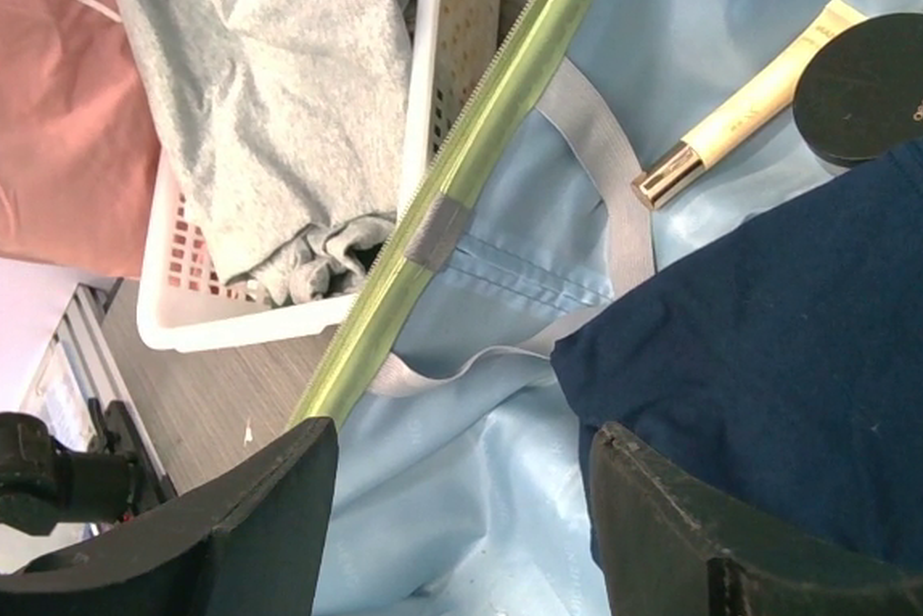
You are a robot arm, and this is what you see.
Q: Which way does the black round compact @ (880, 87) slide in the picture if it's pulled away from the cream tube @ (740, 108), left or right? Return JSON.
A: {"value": "right"}
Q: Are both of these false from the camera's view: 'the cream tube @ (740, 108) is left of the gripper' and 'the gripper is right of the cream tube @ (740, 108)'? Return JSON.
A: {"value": "yes"}
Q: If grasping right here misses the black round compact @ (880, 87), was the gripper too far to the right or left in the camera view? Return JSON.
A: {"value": "left"}
